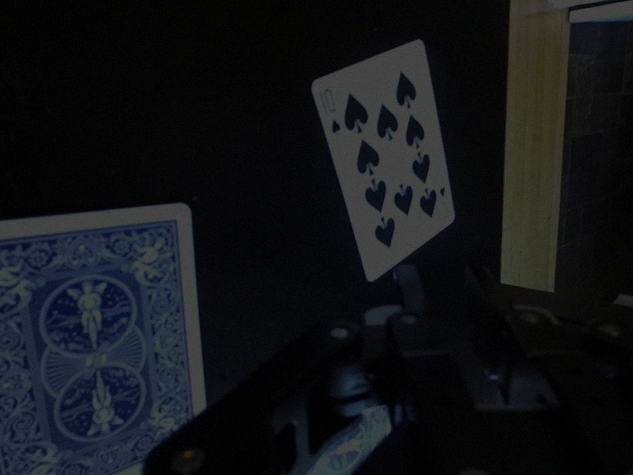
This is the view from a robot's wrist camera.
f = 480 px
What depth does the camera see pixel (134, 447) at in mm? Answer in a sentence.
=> The distance from the camera to pixel (134, 447) comes out to 171 millimeters.
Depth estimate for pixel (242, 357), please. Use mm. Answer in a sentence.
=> The distance from the camera to pixel (242, 357) is 190 millimeters.
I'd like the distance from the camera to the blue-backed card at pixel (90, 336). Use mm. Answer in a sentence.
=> From the lens, the blue-backed card at pixel (90, 336) is about 156 millimeters away.
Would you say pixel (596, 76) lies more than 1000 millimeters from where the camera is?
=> Yes.
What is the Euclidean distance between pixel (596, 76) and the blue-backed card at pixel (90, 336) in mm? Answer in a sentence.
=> The distance separating pixel (596, 76) and the blue-backed card at pixel (90, 336) is roughly 2230 millimeters.
